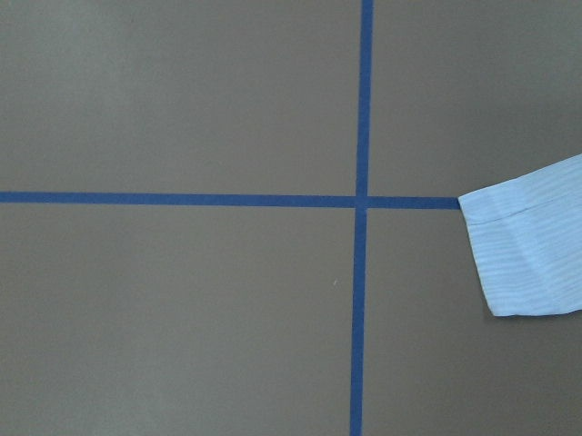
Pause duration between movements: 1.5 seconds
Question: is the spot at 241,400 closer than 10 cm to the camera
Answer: no

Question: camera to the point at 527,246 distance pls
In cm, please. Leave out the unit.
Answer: 33.8

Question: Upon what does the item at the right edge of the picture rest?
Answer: It rests on a flat greyish-brown surface.

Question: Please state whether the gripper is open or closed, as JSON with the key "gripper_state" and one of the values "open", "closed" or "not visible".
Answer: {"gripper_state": "not visible"}

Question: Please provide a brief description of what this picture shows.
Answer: The picture shows a greyish-brown surface marked with two crossing blue lines, with part of a pale blue piece of fabric at the right edge.

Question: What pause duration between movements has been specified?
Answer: 1.5 seconds

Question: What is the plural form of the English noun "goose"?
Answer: The plural form of "goose" is "geese".

